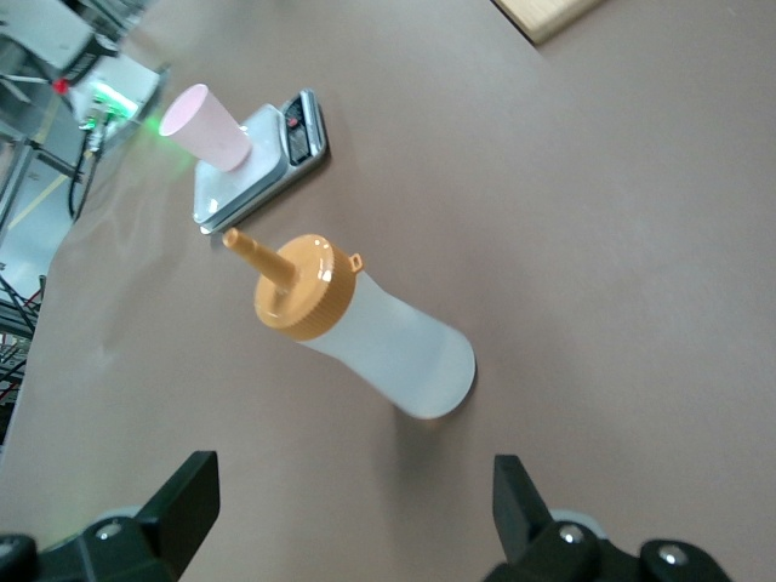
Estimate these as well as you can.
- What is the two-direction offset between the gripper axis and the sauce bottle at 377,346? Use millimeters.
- In the gripper's frame, pointing the fingers straight at the sauce bottle at 377,346 calls for a shift of 5 millimeters right and 20 millimeters up.
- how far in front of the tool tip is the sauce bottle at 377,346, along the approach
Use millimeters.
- Counting only the direction the gripper points, the sauce bottle at 377,346 is ahead of the jaw tips by 94 millimeters.
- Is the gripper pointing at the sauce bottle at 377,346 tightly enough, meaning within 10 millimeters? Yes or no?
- No.
